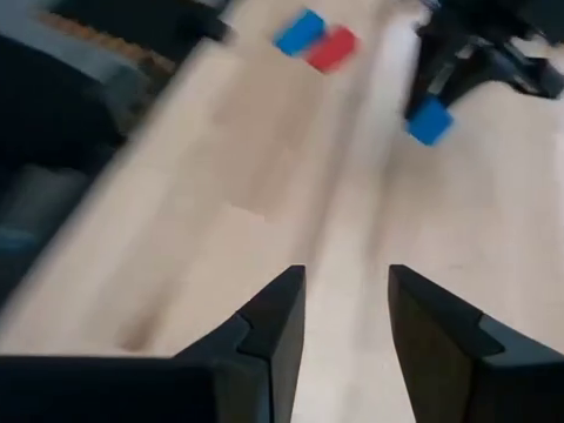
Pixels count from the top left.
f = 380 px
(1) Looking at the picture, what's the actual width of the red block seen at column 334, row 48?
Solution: 1.4 in
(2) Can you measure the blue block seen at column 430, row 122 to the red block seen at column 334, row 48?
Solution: 6.9 in
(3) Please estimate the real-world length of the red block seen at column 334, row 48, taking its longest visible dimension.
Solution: 2.4 in
